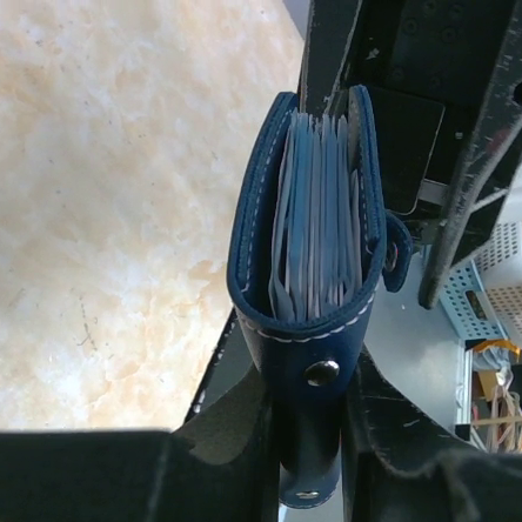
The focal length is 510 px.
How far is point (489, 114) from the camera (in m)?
0.17
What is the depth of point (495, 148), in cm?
17.0
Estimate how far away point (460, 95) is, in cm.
20.1
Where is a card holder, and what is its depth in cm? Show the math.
Position in the image: (319, 240)
Endpoints: (227, 277), (371, 305)
Apparent size = √((371 - 227)² + (305 - 277)²) = 147 px
Actual size ≈ 2.5 cm
Distance = focal length · actual size / apparent size = 510 · 2.5 / 147 = 8.7 cm
